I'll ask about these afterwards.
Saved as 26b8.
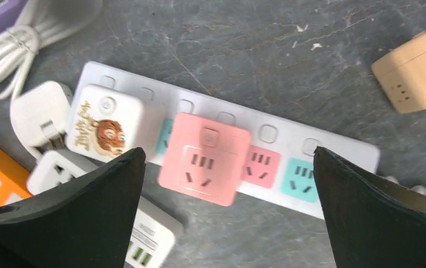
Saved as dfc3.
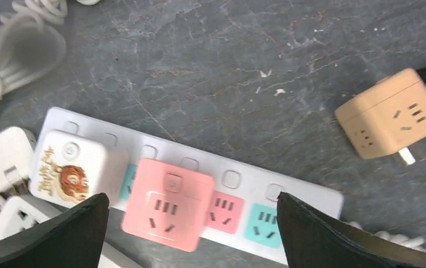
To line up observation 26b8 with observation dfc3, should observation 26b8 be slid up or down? down
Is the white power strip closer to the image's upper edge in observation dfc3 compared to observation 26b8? no
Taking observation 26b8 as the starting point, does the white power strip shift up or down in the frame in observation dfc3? down
